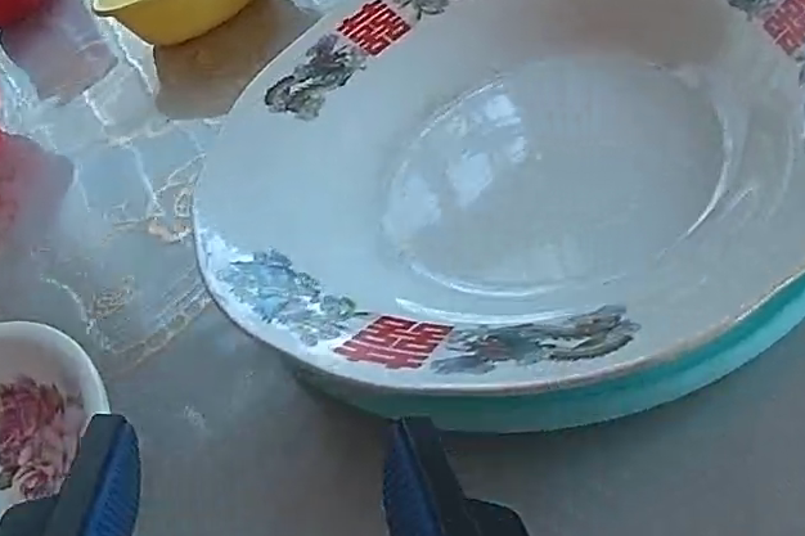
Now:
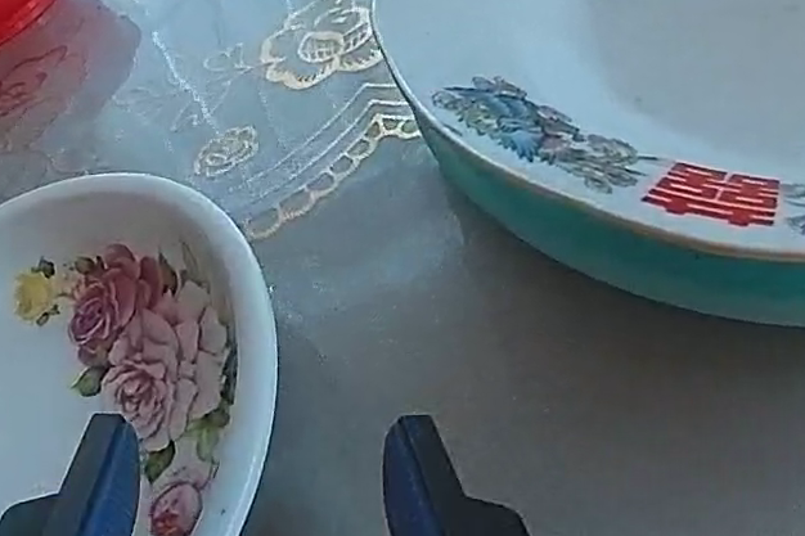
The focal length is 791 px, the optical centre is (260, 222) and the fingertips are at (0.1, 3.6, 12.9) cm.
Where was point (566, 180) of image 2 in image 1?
[289, 338]
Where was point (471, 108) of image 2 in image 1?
[243, 279]
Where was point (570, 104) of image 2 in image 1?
[326, 269]
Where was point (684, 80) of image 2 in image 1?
[443, 234]
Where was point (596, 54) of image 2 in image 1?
[377, 219]
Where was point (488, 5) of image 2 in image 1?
[292, 182]
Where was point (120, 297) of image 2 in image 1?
[26, 415]
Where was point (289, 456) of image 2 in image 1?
out of view
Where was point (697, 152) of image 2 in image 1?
[407, 303]
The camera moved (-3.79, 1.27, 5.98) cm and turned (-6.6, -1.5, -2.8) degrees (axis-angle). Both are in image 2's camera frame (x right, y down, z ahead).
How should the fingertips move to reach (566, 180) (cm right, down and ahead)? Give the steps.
Same point in image 1: (289, 338)
Lens distortion: large, but it mostly cancels out here
Without the rotation = (289, 338) rotated by (6.6, 1.5, 2.8) degrees = (306, 248)
Parallax in x = 306 - 566 = -260 px
Pixels from centre = 306 - 260 = 46 px
Depth = (focal length · move right - pixels from centre · move ahead) / parallax = (791 · (-3.79) - 46 · 5.98) / (-260) = (-2997.89 - 275.08) / (-260) = -3272.97 / (-260) = 12.6 cm
Right of the camera ≈ 5.2 cm
Down from the camera ≈ -0.7 cm
Offset = (right, down, depth) - fingertips = (5.2, -0.7, 12.6) - (0.1, 3.6, 12.9) = (5.1, -4.3, -0.3) cm
If I closed now, would that point be between the fingertips? no
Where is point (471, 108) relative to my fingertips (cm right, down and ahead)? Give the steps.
Same point in image 1: (243, 279)
Lens distortion: small
Without the rotation = (243, 279) rotated by (6.6, 1.5, 2.8) degrees = (263, 187)
Parallax in x = 263 - 471 = -208 px
Pixels from centre = 263 - 260 = 3 px
Depth = (focal length · move right - pixels from centre · move ahead) / parallax = (791 · (-3.79) - 3 · 5.98) / (-208) = (-2997.89 - 17.94) / (-208) = -3015.83 / (-208) = 14.5 cm
Right of the camera ≈ 4.0 cm
Down from the camera ≈ -2.2 cm
Offset = (right, down, depth) - fingertips = (4.0, -2.2, 14.5) - (0.1, 3.6, 12.9) = (3.9, -5.8, 1.6) cm
If I closed now, would that point be between the fingertips? no
